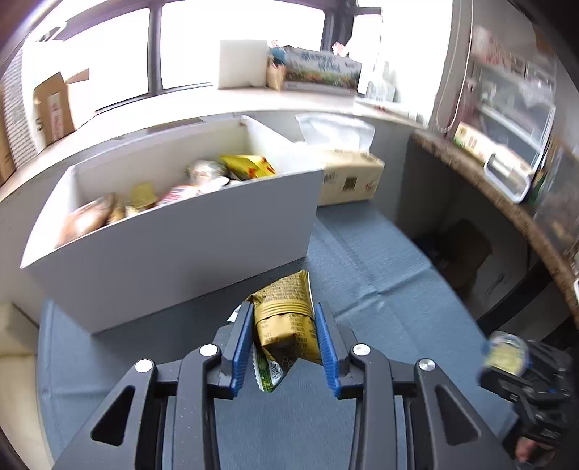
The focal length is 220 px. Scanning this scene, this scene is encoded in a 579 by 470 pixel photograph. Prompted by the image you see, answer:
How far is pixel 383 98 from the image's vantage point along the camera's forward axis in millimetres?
536

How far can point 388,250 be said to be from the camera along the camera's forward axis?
0.977 feet

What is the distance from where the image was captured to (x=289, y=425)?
0.478 feet

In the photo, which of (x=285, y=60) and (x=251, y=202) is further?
(x=285, y=60)

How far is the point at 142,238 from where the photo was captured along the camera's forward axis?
0.456 feet

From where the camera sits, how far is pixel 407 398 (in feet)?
0.205

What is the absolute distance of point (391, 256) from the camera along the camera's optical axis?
0.951 feet

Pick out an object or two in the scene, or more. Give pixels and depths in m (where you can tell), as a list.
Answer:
- gold snack packet (286, 317): 0.108 m
- white box (173, 250): 0.163 m
- cup (504, 357)

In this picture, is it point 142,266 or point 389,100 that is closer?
point 142,266

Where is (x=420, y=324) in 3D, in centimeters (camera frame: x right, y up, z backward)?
(16.0, -8.9, -21.9)

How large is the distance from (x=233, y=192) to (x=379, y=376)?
5.77 inches

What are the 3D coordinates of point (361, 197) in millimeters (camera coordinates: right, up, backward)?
(133, 93, -366)

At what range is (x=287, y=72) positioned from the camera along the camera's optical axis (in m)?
0.511

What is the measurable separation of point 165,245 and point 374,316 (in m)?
0.218

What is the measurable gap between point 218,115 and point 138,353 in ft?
1.128

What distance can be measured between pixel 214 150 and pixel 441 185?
0.891m

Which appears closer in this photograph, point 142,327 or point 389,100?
point 142,327

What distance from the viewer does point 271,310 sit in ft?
0.374
